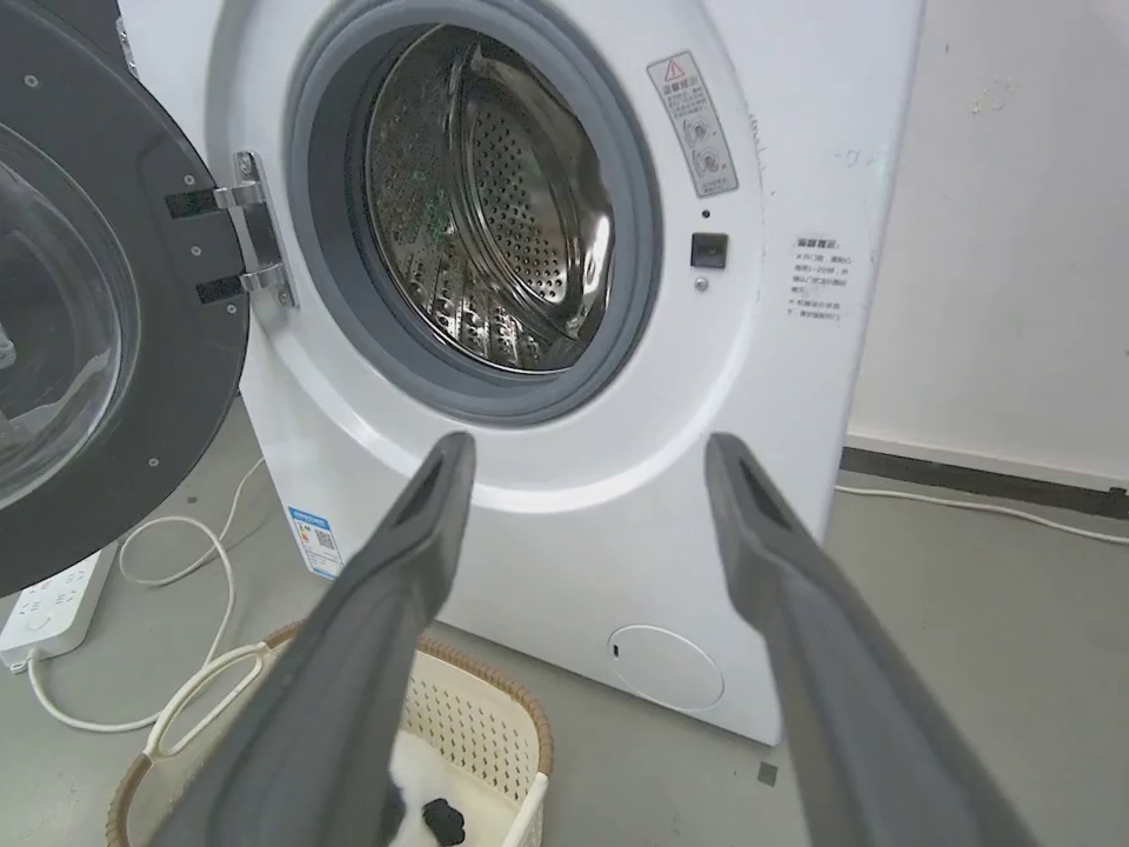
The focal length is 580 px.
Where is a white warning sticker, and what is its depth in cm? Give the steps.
Location: (694, 122)
Endpoints: (668, 58), (723, 193)
Apparent size = √((723 − 668)² + (193 − 58)²) = 146 px
Physical size ≈ 8.1 cm
Depth = focal length × physical size / apparent size = 580 × 8.1 / 146 = 32.2 cm
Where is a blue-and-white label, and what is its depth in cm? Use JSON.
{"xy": [318, 542], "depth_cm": 72.2}
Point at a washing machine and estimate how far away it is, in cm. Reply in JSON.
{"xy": [554, 519], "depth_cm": 51.4}
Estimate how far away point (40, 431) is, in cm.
41.4
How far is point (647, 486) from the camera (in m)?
0.451
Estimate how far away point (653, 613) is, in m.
0.517
